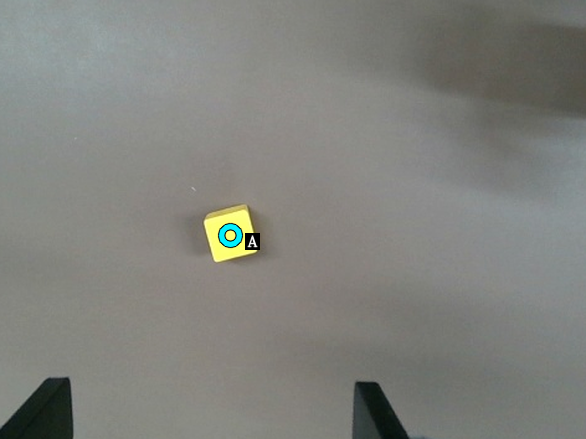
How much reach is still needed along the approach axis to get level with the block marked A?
0.367 meters.
